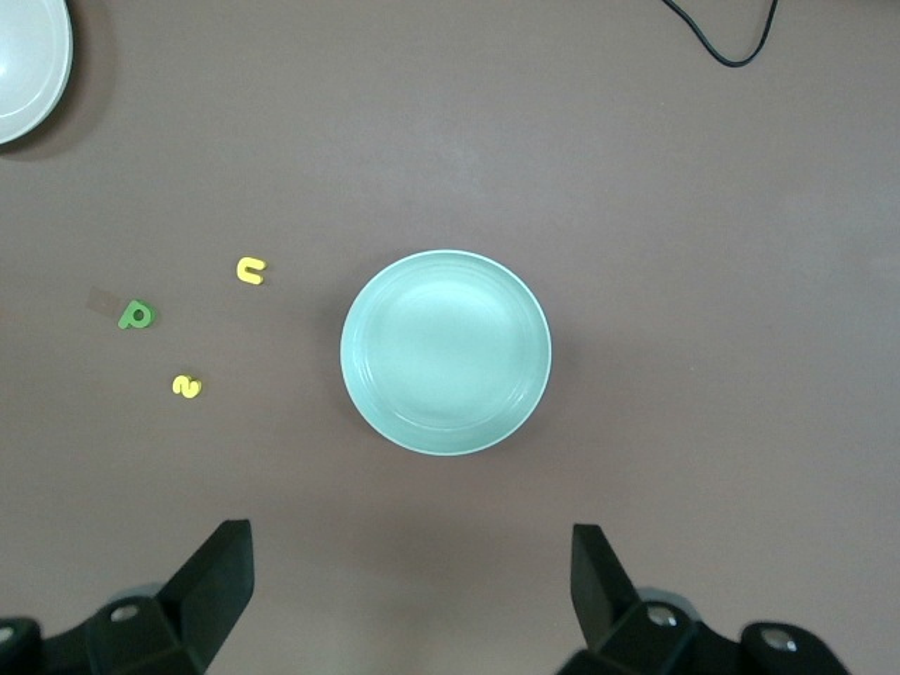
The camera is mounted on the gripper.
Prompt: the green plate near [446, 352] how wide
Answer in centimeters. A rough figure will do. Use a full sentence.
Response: The green plate near [446, 352] has a width of 20cm.

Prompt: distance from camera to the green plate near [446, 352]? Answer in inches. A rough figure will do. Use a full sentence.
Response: Measured from the camera, the green plate near [446, 352] is 21in away.

